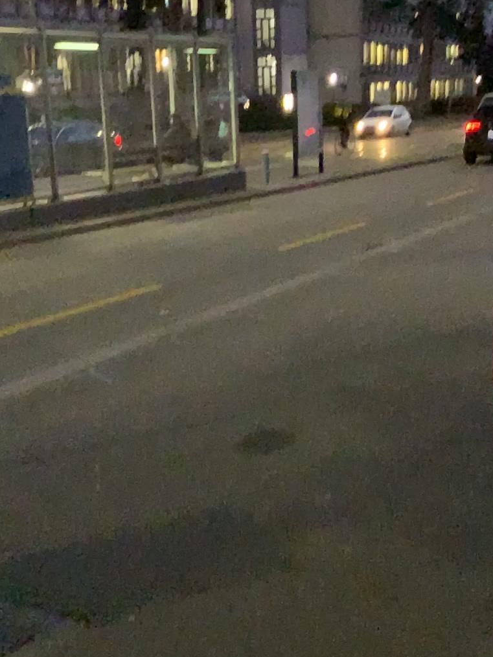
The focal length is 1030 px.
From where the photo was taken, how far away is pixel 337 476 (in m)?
4.80

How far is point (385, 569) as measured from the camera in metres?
3.83

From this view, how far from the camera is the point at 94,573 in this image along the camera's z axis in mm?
3919

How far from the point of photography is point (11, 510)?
4.54 m

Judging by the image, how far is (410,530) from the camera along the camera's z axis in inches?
164

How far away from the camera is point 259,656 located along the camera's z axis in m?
3.26
